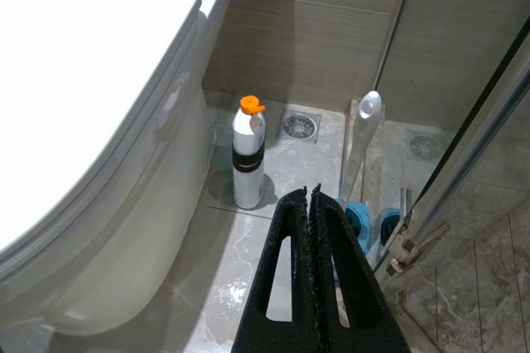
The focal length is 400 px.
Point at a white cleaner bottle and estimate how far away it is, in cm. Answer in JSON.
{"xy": [249, 160], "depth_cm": 65.4}
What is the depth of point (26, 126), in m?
0.354
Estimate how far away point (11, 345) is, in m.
0.628
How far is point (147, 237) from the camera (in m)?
0.578
